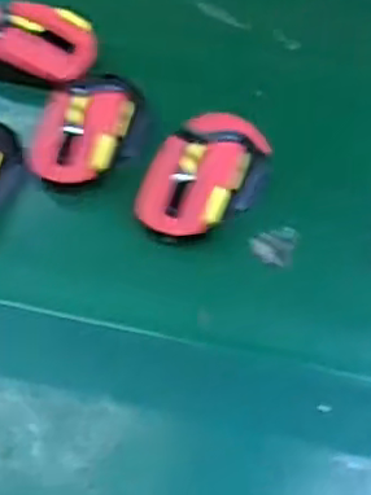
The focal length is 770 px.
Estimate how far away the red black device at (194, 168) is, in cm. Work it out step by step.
Edge pixels: (235, 114), (172, 238)
True span ~ 9.9 cm
Span in the image = sqrt((235 - 172)**2 + (238 - 114)**2) = 139 px
Depth = focal length * true span / span in the image = 770 * 9.9 / 139 = 54.8 cm
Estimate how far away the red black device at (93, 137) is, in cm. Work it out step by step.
Edge pixels: (34, 130), (143, 129)
True span ~ 8.2 cm
Span in the image = sqrt((143 - 34)**2 + (130 - 129)**2) = 109 px
Depth = focal length * true span / span in the image = 770 * 8.2 / 109 = 57.9 cm
